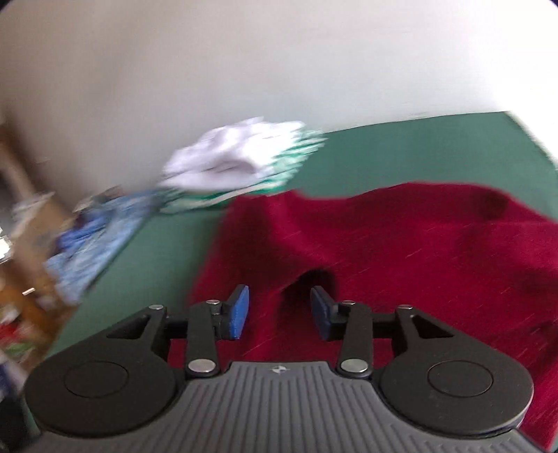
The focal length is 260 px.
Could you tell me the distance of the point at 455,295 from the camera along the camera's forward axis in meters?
0.16

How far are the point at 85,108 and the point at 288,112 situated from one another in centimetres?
72.3

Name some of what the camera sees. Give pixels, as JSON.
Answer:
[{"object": "blue patterned cloth", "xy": [94, 240]}]

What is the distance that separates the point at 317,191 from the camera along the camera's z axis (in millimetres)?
342

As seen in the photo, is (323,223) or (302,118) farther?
(302,118)

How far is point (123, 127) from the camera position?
2.111 feet

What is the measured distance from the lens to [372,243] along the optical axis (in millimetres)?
226

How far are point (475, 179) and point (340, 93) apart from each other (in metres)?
0.30

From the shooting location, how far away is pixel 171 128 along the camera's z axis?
612mm

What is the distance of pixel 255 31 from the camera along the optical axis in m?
0.39

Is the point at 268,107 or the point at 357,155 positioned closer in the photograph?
the point at 357,155

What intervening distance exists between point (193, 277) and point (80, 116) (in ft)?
2.81

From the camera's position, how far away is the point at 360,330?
0.08 m

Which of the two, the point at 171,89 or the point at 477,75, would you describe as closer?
the point at 477,75

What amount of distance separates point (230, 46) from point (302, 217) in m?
0.41

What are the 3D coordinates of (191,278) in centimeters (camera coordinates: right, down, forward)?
(-11.2, 5.9, 30.1)

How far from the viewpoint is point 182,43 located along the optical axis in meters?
0.44

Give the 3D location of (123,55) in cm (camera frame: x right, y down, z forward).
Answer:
(-42.5, -46.5, 47.2)
